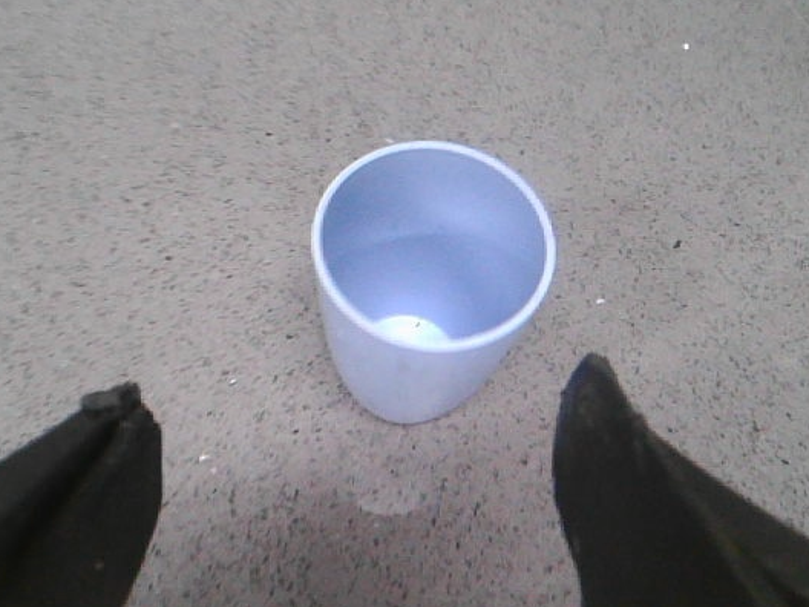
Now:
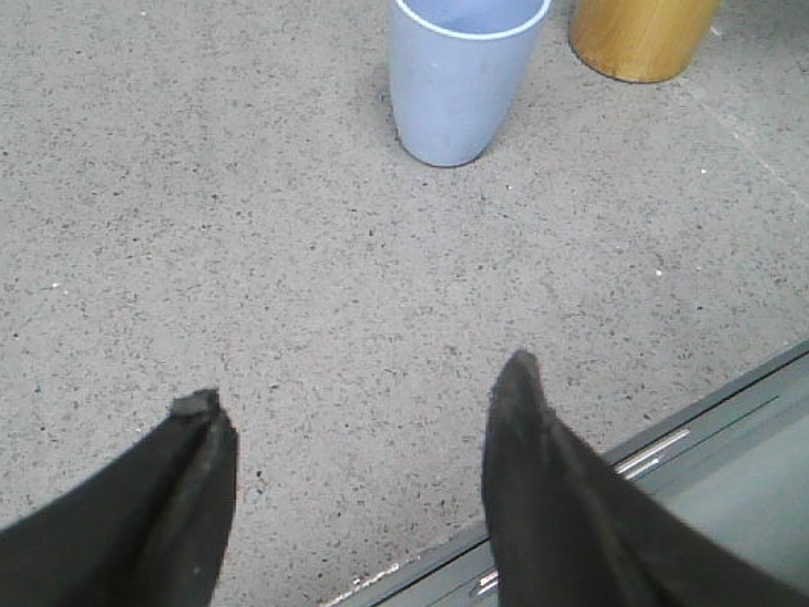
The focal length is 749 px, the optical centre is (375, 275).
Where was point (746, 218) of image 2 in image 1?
out of view
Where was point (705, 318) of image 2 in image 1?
out of view
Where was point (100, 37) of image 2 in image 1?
[295, 115]
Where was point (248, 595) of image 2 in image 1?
out of view
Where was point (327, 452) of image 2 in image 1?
out of view
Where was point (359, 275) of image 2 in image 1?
hidden
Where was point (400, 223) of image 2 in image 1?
hidden
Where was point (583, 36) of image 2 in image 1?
out of view
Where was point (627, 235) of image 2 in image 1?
out of view
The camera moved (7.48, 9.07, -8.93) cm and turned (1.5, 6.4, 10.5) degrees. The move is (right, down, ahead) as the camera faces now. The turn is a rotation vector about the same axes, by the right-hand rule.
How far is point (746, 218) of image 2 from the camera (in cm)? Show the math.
Match in image 1: out of view, so can't triangulate
Estimated depth ≈ 42.8 cm
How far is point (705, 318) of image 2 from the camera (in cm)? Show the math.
Match in image 1: out of view, so can't triangulate
Estimated depth ≈ 39.1 cm
